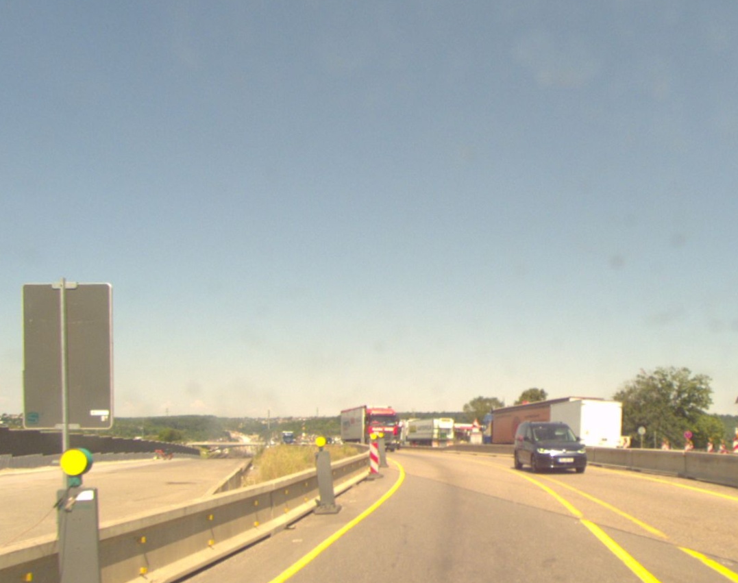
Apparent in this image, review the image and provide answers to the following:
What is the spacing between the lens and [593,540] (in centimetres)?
778

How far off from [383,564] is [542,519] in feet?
12.7

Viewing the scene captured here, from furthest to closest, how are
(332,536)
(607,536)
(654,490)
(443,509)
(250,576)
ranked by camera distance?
(654,490) → (443,509) → (332,536) → (607,536) → (250,576)

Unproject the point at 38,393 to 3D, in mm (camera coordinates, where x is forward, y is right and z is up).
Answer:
(9405, -4409, -1482)

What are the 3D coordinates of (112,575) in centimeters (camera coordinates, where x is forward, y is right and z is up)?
(569, -227, -255)

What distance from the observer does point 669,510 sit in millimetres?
10370

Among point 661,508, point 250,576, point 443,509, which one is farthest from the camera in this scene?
point 443,509

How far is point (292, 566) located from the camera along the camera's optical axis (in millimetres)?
7593

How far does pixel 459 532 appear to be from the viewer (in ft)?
30.5

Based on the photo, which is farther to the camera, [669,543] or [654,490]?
[654,490]

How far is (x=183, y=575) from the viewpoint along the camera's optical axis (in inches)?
265

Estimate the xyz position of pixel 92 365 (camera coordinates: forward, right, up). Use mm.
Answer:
(9359, -3676, -1094)

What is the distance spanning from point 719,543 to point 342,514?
24.0 feet

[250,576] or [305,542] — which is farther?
[305,542]

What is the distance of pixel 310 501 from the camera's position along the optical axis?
1219 cm

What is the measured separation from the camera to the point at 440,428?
67.5 m

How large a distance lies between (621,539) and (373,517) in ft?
17.0

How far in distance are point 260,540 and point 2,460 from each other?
237 feet

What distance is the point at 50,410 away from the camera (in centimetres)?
934

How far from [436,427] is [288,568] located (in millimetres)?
61430

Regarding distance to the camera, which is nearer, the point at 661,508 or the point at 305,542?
the point at 305,542

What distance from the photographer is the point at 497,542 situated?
8.12 m

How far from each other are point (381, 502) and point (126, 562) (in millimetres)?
8665
